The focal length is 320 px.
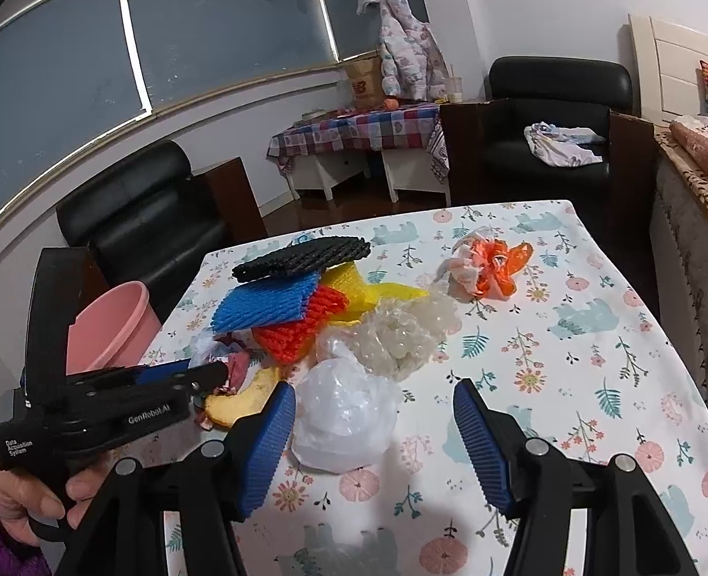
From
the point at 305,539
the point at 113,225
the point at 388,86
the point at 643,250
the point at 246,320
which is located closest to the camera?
the point at 305,539

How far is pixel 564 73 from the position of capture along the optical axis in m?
1.070

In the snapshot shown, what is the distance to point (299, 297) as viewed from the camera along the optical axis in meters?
0.214

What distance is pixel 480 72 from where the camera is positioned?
144.6 cm

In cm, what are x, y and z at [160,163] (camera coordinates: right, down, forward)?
(-104.4, -67.6, 138.6)

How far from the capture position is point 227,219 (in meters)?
1.238

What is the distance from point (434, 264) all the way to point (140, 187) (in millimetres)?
1645

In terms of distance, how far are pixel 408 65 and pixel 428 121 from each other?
46.6 cm

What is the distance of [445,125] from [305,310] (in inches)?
51.48

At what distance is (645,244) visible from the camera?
83.5 centimetres

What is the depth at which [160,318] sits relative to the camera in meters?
1.099

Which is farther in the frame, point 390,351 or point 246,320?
point 246,320

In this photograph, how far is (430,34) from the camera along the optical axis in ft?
4.476

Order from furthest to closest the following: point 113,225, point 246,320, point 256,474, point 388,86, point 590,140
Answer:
point 388,86 > point 113,225 > point 590,140 > point 246,320 > point 256,474

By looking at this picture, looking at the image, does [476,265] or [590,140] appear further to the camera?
[590,140]

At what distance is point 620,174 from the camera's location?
79.2 centimetres

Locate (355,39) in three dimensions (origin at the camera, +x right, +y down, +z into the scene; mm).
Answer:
(-29, -1964, 1951)

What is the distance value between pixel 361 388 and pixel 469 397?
0.064 metres

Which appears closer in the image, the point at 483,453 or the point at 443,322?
the point at 483,453

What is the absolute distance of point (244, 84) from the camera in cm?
170.3

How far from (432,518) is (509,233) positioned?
0.299 metres

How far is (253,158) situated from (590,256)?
2150 mm

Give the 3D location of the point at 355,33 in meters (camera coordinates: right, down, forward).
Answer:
(-0.031, -2.003, 1.917)
